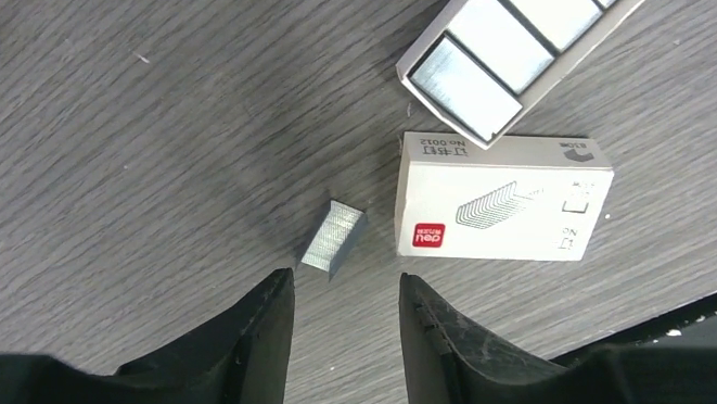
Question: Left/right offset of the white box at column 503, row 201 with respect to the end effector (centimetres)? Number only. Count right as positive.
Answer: +4.4

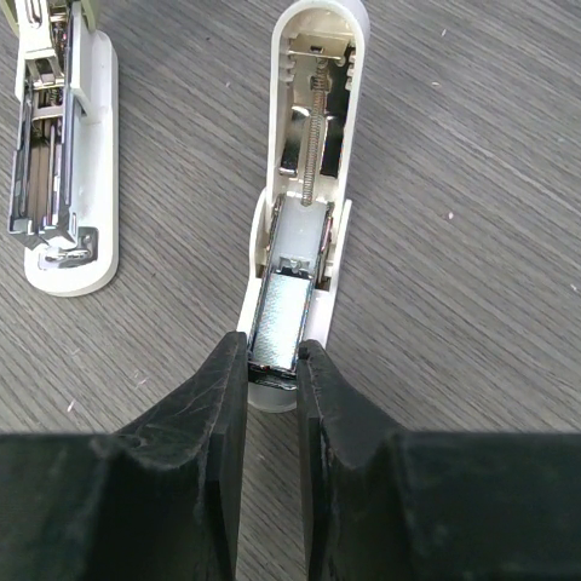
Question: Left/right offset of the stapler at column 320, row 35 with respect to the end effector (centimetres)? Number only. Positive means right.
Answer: +1.2

